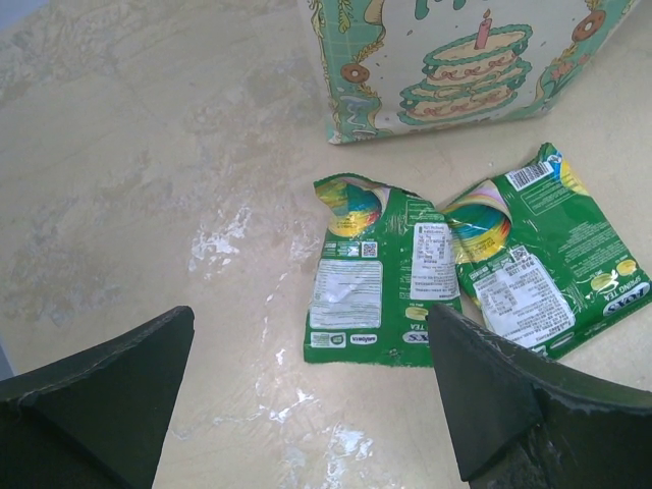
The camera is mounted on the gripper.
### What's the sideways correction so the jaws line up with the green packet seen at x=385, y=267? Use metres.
I'd say 0.051 m right.

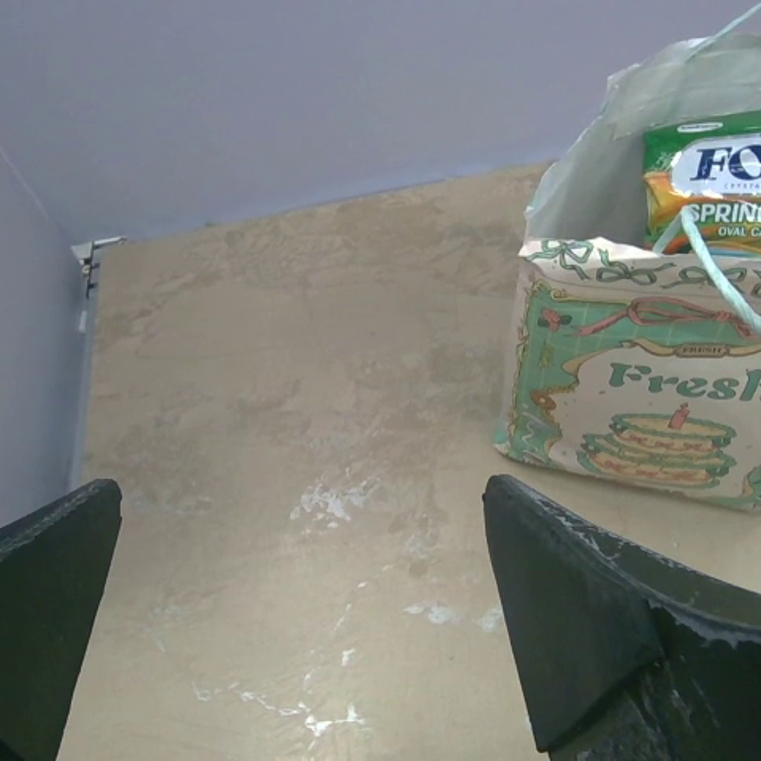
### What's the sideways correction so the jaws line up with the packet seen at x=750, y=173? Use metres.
I'd say 0.245 m right.

